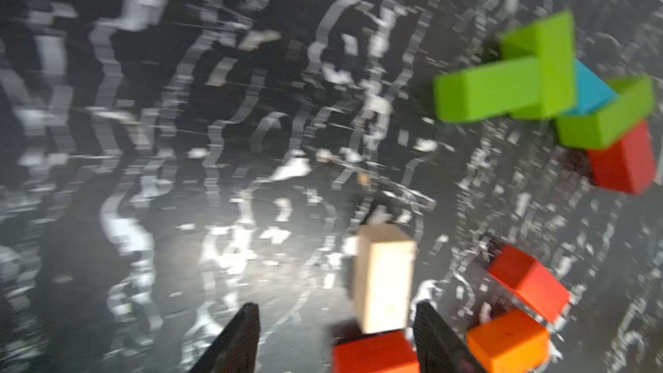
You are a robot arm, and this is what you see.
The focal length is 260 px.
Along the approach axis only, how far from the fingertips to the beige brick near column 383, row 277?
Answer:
5.7 centimeters
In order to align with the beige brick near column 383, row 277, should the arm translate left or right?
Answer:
Right
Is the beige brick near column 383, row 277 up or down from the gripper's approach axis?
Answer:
Down
